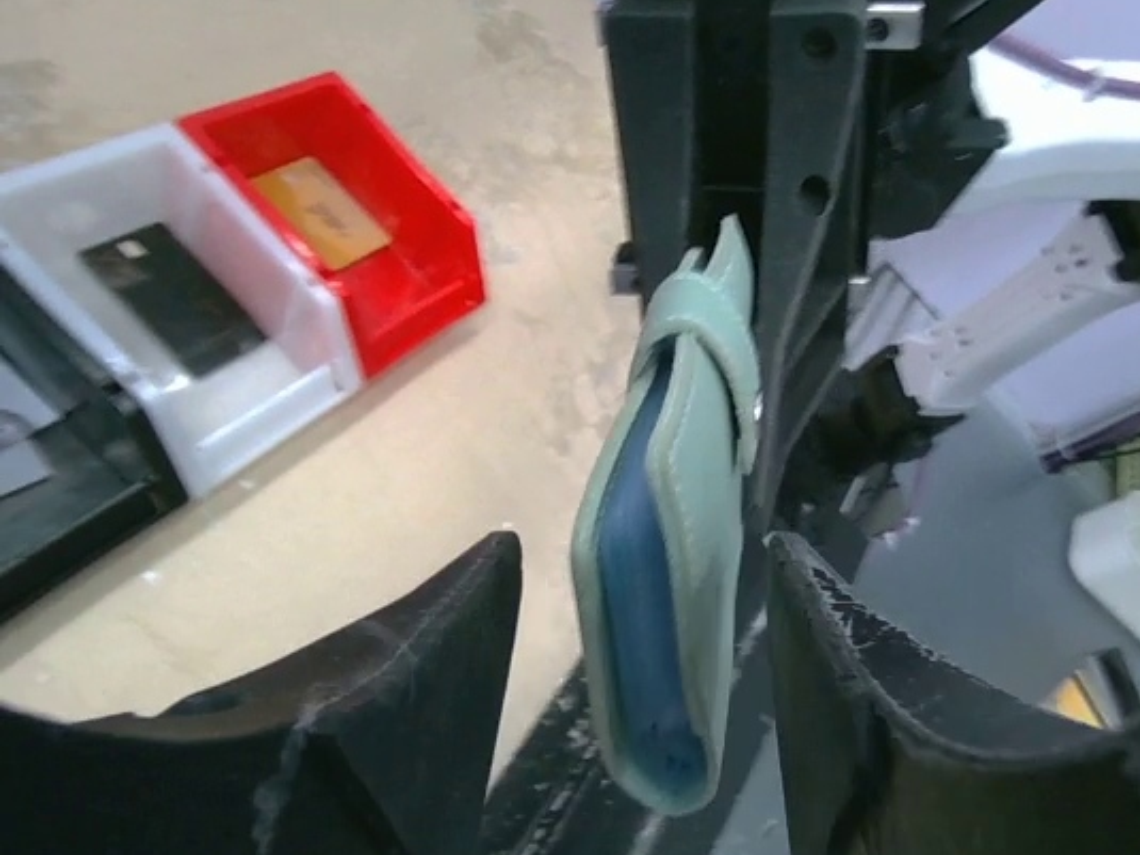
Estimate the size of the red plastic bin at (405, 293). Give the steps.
True size ≈ 18.3 cm
Edge pixels: (266, 92), (442, 328)
Size in pixels = √((442 − 266)² + (328 − 92)²) = 294 px
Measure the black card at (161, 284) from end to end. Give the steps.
True size ≈ 10.0 cm
Edge pixels: (117, 238), (233, 358)
Size in pixels = √((233 − 117)² + (358 − 238)²) = 167 px
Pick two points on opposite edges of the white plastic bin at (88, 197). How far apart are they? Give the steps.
True size ≈ 12.1 cm
Edge pixels: (91, 352), (258, 216)
Size in pixels = √((258 − 91)² + (352 − 216)²) = 215 px
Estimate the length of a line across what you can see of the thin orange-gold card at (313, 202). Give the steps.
True size ≈ 8.4 cm
Edge pixels: (282, 169), (363, 256)
Size in pixels = √((363 − 282)² + (256 − 169)²) = 119 px
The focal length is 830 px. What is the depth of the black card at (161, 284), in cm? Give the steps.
Distance from the camera = focal length × true size / size in pixels = 830 × 10.0 / 167 = 49.7 cm
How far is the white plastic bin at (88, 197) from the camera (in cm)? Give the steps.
Distance from the camera = focal length × true size / size in pixels = 830 × 12.1 / 215 = 46.7 cm
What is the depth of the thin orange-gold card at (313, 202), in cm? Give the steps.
Distance from the camera = focal length × true size / size in pixels = 830 × 8.4 / 119 = 58.6 cm
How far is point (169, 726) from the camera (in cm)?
6.4
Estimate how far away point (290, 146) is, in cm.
58.1
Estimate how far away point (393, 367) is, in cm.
57.9
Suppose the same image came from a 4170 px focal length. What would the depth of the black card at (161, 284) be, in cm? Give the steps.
Distance from the camera = focal length × true size / size in pixels = 4170 × 10.0 / 167 = 249.7 cm
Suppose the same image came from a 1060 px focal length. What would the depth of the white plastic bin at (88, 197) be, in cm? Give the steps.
Distance from the camera = focal length × true size / size in pixels = 1060 × 12.1 / 215 = 59.7 cm
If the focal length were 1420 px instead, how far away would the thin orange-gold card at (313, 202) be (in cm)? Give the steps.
Distance from the camera = focal length × true size / size in pixels = 1420 × 8.4 / 119 = 100.2 cm
